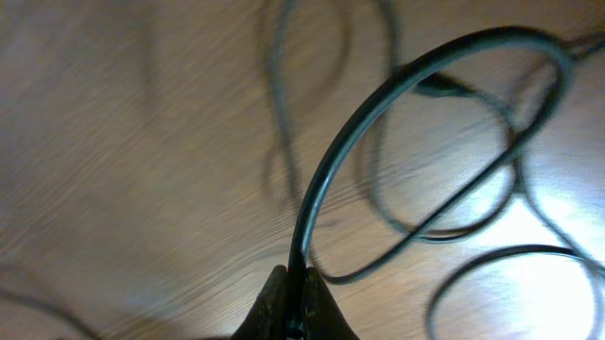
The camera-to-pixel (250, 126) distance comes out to 10.7 in.
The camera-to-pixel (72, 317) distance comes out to 14.9 in.
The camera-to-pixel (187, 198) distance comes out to 11.9 in.
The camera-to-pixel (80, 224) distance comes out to 13.1 in.
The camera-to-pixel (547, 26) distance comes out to 8.6 in.
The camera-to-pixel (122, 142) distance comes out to 11.7 in.
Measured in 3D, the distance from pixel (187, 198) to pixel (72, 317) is 9.7 in.
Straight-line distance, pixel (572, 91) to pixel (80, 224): 18.6 in.
